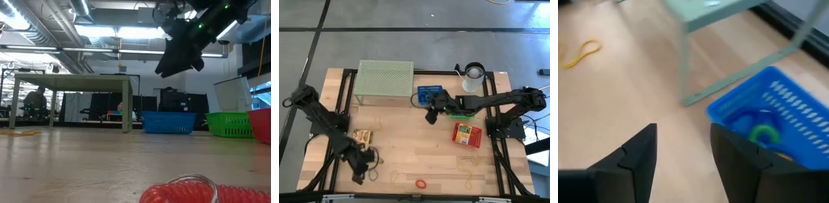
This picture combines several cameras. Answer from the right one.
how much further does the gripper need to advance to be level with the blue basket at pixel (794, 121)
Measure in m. Approx. 0.123 m.
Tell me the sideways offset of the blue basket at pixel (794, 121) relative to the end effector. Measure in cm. For the blue basket at pixel (794, 121): 15.7 cm to the right.
